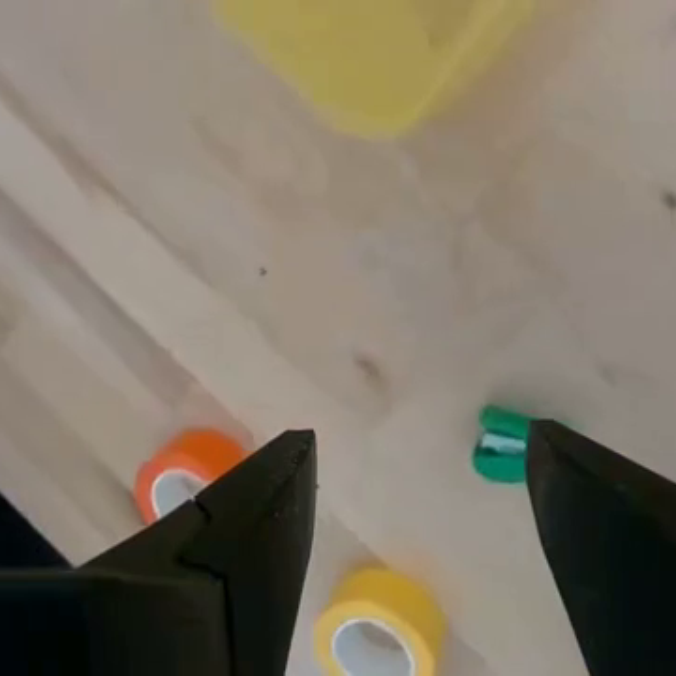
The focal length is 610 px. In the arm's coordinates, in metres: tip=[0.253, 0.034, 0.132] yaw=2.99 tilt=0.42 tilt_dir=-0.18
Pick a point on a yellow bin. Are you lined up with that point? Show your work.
Yellow bin: pixel (355, 64)
Spot straight below the gripper: (537, 278)
Gap right in the image: about -0.050 m
Gap up in the image: about 0.070 m
Image right, in the arm's axes = (cos(yaw), sin(yaw)) = (cos(2.99), sin(2.99)) = (-0.989, 0.151)
Image up, in the arm's axes = (-sin(yaw), cos(yaw)) = (-0.151, -0.989)
Move = gap right * image right + gap up * image up = -0.050 * (-0.989, 0.151) + 0.070 * (-0.151, -0.989) = (0.039, -0.077) m
Goal = tip + move = (0.253, 0.034) + (0.039, -0.077) = (0.292, -0.043) m
Distance to move = sqrt(0.039^2 + (-0.077)^2) = 0.086 m
Lined up (within 0.02 m)? 0.086 >= 0.02, so no
